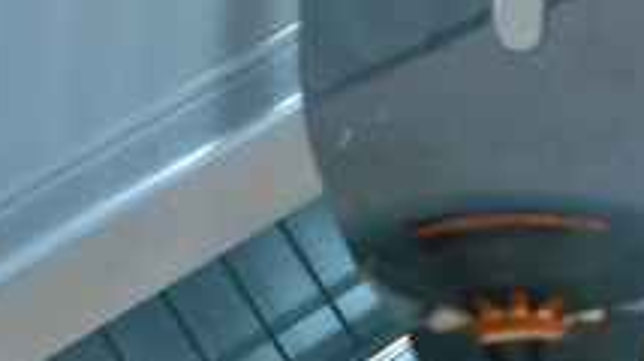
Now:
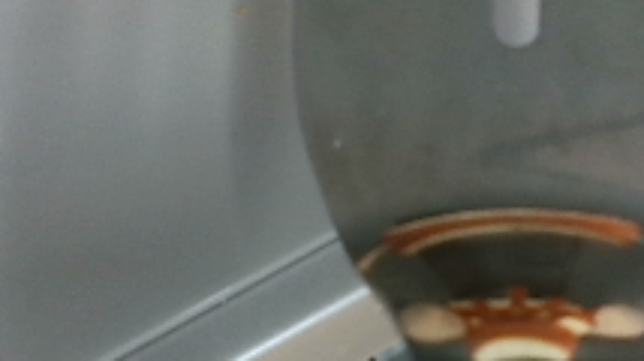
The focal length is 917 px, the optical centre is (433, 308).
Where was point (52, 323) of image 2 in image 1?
[106, 62]
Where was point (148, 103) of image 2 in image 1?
out of view
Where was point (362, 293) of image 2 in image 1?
hidden
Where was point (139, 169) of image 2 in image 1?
out of view
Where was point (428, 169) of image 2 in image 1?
moved
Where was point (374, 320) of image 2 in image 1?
hidden
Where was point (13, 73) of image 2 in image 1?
out of view
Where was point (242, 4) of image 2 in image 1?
out of view
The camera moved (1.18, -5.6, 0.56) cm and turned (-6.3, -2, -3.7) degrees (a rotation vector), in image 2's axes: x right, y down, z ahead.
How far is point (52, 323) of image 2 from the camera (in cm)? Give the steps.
Same point in image 1: (106, 62)
Lens distortion: small
With the camera's turn undone = (106, 62) rotated by (6.3, 2, 3.7) degrees = (150, -67)
Shift in y = -67 - 323 = -390 px
Pixels from centre = -67 - 308 = -375 px
Depth = (focal length * move down - pixels from centre * move ahead) / shift = (917 * (-5.6) - (-375) * 0.56) / (-390) = (-5135.2 - (-210)) / (-390) = -4925.2 / (-390) = 12.6 cm
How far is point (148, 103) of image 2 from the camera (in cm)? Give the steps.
Same point in image 1: out of view, so can't triangulate
Estimated depth: about 12.9 cm
